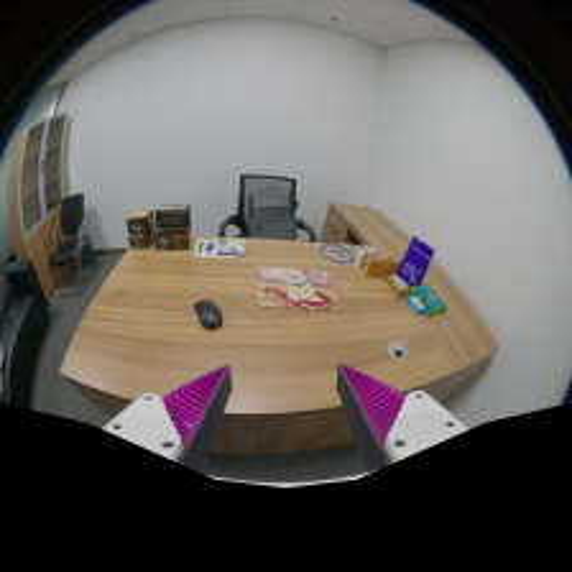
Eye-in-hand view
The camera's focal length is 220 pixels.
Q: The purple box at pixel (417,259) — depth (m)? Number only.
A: 0.811
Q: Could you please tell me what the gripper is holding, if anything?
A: Nothing; it is empty.
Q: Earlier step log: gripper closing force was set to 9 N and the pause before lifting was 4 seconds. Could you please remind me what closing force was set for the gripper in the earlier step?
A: The gripper closing force was set to 9 N.
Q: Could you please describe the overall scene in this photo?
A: The photo shows an office with pale walls and a wooden desk, seen through a wide fisheye lens. A computer mouse, a colourful flat item and several small packages are on the desk, and a dark office chair stands behind it. A cabinet with glass doors and other dark seating are on the left.
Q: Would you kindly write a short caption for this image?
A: A robot gripper faces a wooden office desk with a few items spread across it.
